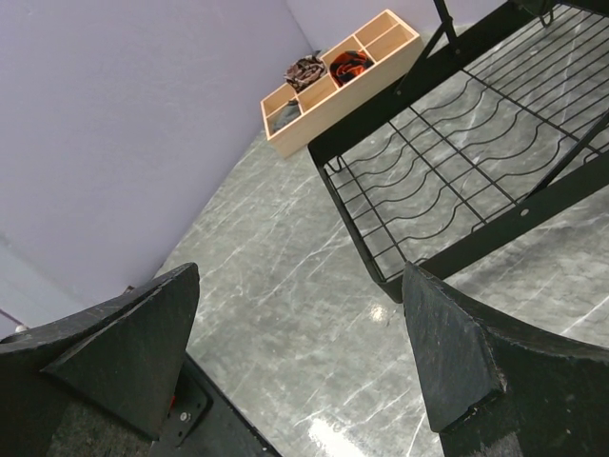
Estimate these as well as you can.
fingertips to the rack @ [481, 145] under 0.3 m? no
